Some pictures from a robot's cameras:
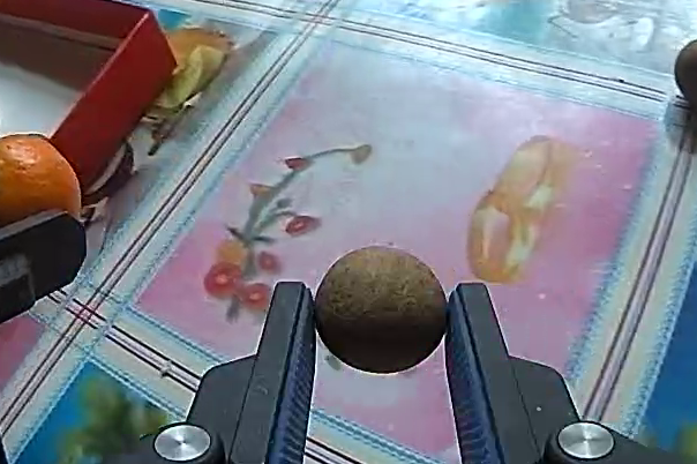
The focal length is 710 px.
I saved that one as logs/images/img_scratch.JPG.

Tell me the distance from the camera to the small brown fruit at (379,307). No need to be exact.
11 cm.
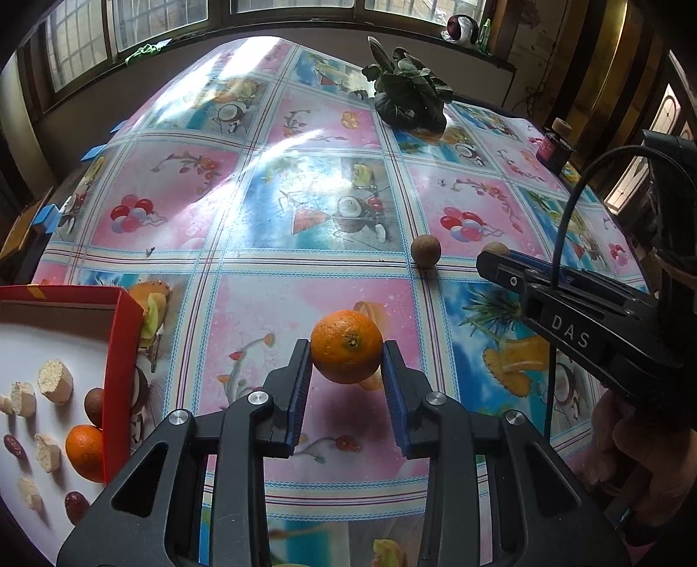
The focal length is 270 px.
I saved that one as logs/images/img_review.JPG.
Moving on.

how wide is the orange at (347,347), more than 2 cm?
Yes.
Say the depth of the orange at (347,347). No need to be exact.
11 cm.
